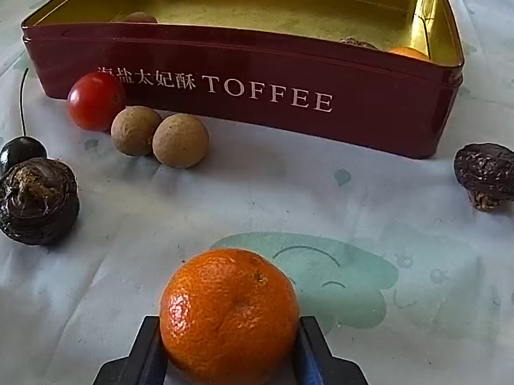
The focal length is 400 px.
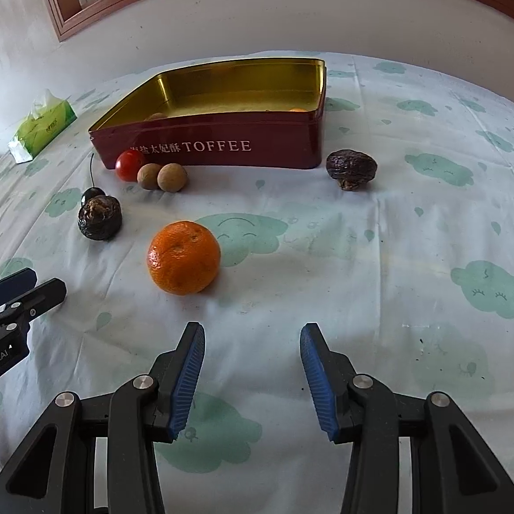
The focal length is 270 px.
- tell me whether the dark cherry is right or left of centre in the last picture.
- left
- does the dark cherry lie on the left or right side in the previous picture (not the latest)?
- left
